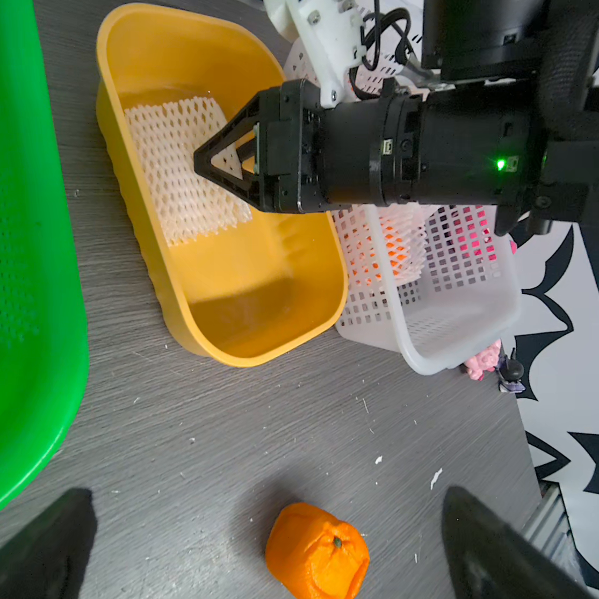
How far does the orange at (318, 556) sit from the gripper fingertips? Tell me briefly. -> 0.210 meters away.
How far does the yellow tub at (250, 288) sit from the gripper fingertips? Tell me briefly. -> 0.244 meters away.
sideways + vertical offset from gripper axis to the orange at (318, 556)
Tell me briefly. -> You'd move 0.044 meters to the right and 0.182 meters down.
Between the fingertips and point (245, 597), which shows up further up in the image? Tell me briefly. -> In the image, the fingertips appear further up.
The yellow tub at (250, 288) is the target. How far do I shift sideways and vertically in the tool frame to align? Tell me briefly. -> Move 0.006 meters to the left and 0.047 meters down.
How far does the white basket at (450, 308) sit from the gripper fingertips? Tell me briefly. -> 0.442 meters away.
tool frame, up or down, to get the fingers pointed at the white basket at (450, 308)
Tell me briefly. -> The gripper should go down.
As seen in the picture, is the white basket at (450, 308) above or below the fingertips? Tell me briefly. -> The white basket at (450, 308) appears above the fingertips in the picture.
